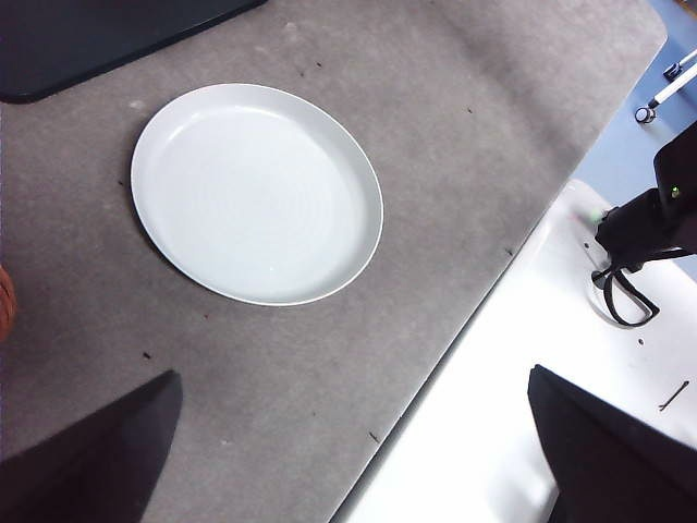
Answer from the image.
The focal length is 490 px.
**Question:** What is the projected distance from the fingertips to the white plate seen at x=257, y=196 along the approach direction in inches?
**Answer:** 10.6

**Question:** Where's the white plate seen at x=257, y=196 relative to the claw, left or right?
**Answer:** left

